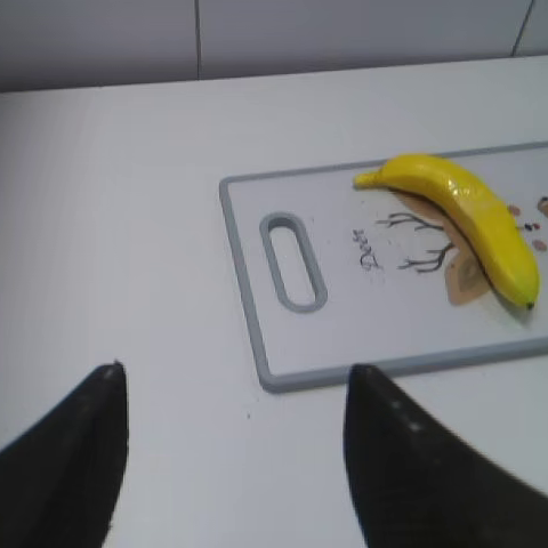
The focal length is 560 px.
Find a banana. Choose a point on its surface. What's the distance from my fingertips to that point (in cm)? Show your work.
Where the fingertips would meet: pixel (236, 409), depth ≈ 12.0 cm
Banana: pixel (432, 177), depth ≈ 49.9 cm
Forward = object depth - fingertip depth = 49.9 - 12.0 = 37.9 cm
Right of the fingertips ≈ 18.1 cm
Down from the fingertips ≈ -10.4 cm
Total distance = √(forward² + right² + down²) = √(37.9² + 18.1² + (-10.4)²) = 43.3 cm
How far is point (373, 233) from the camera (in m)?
0.492
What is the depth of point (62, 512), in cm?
7.7
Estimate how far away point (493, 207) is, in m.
0.466
